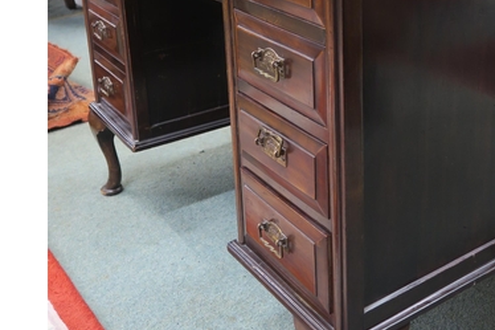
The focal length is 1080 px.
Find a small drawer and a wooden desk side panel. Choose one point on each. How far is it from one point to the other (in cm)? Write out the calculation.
Small drawer: pixel (287, 240), depth ≈ 164.3 cm
Wooden desk side panel: pixel (455, 101), depth ≈ 156.6 cm
Difference across the image ≈ 32.2 cm
Depth difference = 164.3 - 156.6 = 7.7 cm
Straight-line distance = sqrt(difference across the image^2 + depth difference^2) = sqrt(32.2^2 + 7.7^2) = 33.1 cm
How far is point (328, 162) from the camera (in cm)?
148.5
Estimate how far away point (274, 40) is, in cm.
152.7
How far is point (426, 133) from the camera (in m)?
1.55
